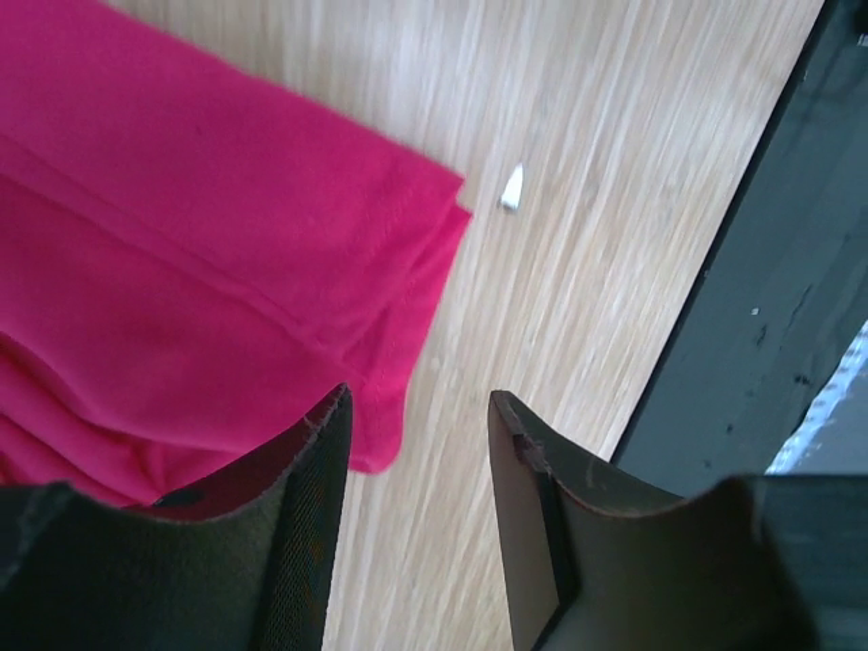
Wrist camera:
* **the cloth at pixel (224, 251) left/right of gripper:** left
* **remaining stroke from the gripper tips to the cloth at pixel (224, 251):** 4.1 cm
